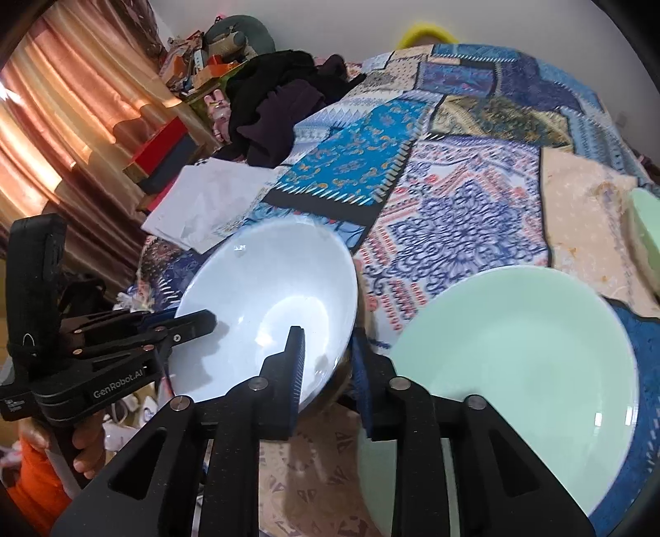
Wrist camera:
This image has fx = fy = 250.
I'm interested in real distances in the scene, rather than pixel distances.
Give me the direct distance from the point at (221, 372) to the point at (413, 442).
approx 14.2 centimeters
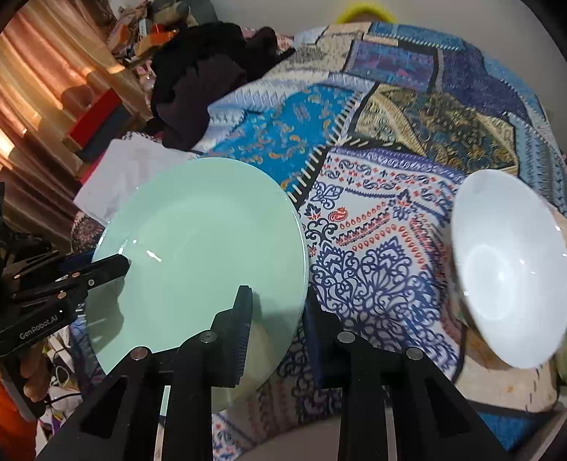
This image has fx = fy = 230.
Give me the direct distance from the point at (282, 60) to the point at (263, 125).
approx 35.5 centimeters
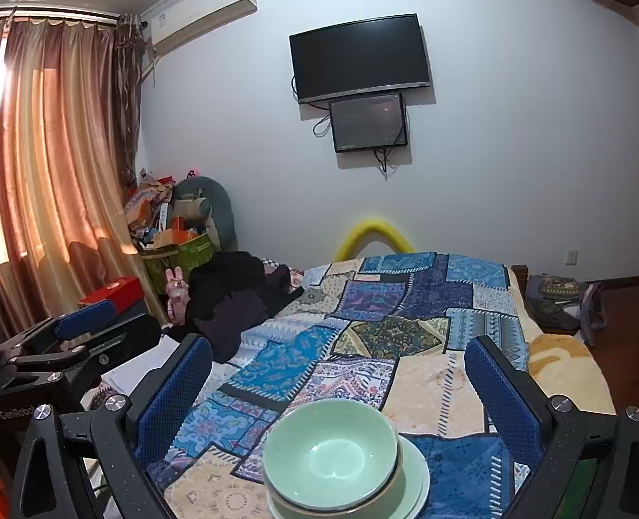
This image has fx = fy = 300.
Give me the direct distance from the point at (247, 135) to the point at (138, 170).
approx 99.0 centimeters
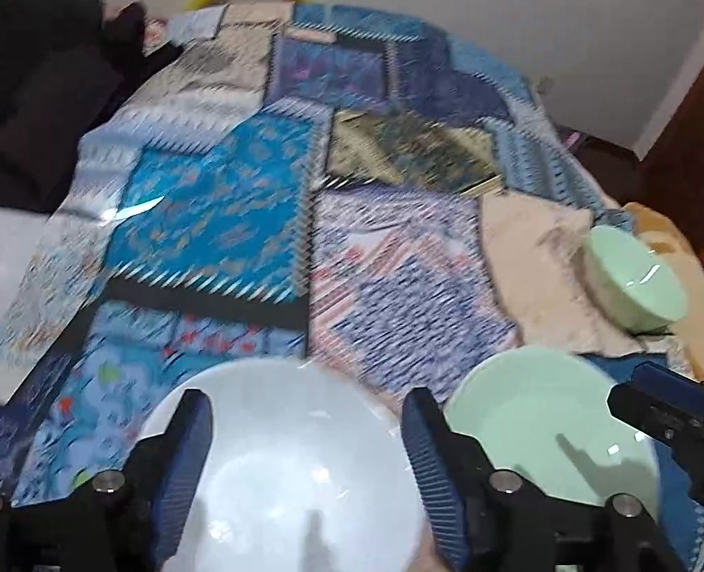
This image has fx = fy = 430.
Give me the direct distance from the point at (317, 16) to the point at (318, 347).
approx 66.8 centimeters
